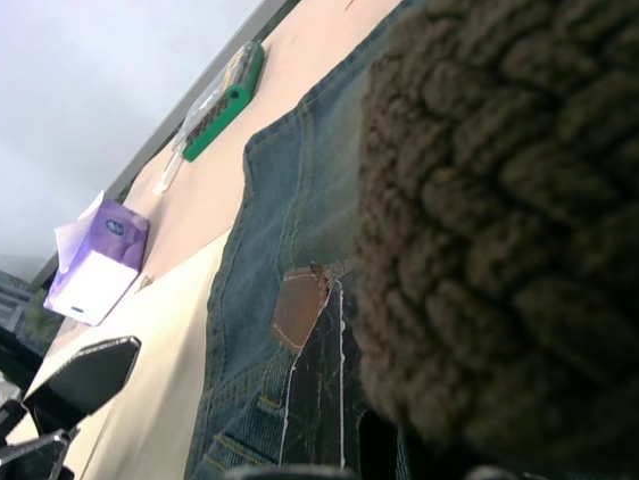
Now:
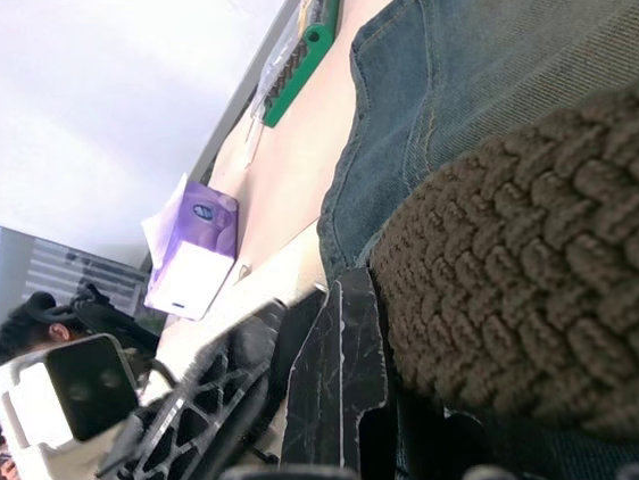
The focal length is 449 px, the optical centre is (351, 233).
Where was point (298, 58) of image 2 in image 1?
[219, 109]
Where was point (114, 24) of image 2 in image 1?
[50, 42]
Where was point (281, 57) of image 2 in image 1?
[206, 104]
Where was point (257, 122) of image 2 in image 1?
[177, 155]
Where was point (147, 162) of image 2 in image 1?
[61, 174]
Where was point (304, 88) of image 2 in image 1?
[221, 133]
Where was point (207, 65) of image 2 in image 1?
[138, 94]
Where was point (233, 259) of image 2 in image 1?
[137, 272]
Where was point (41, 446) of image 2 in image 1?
out of view
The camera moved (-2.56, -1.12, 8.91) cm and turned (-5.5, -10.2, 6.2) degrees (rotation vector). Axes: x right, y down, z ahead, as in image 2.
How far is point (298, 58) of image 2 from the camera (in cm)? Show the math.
Same point in image 1: (219, 109)
Lens distortion: small
Corrected for the turn = (219, 109) rotated by (5.5, 10.2, -6.2) degrees = (285, 78)
Disparity in y = 78 - 58 = 20 px
Pixels from centre = 78 - 233 = -155 px
Depth = (focal length × move down - pixels from centre × move ahead) / disparity = (449 × (-1.12) - (-155) × 8.91) / 20 = (-502.88 - (-1381.05)) / 20 = 878.17 / 20 = 43.9 cm
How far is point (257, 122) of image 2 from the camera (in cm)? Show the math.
Same point in image 1: (177, 155)
Lens distortion: small
Corrected for the turn = (177, 155) rotated by (5.5, 10.2, -6.2) degrees = (252, 130)
Disparity in y = 130 - 122 = 8 px, too small to triangulate
Depth by eye ≈ 56.6 cm
